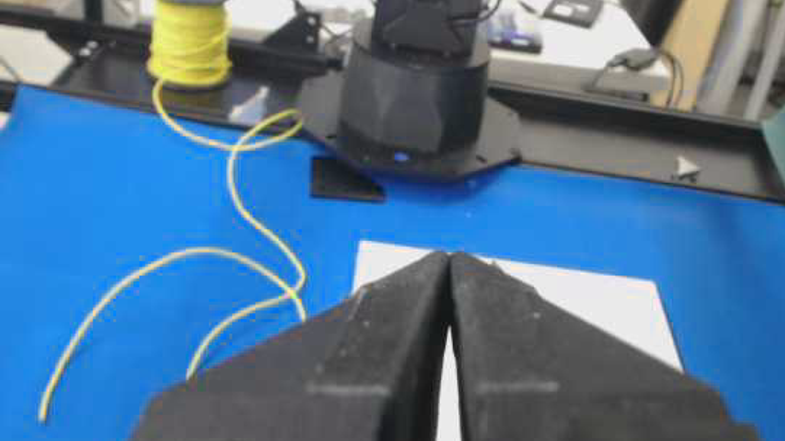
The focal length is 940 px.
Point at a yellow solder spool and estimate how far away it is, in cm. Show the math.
Location: (190, 26)
Opposite edges: (151, 31), (228, 31)
Size in pixels = 228 - 151 = 77 px
Physical size ≈ 6.9 cm
Distance = focal length × physical size / size in pixels = 940 × 6.9 / 77 = 84.2 cm
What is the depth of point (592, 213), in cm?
79.6
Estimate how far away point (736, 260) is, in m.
0.768
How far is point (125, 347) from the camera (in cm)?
55.4
